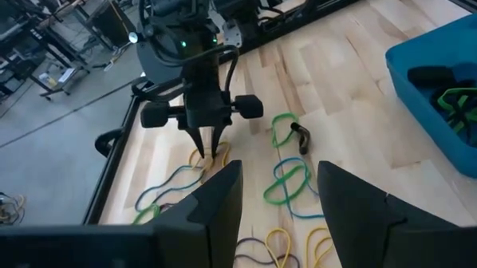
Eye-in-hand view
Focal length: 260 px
What's the distance between the gripper's fingertips and the blue bin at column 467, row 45? Report lengths in meters. Just the number.
=> 0.386
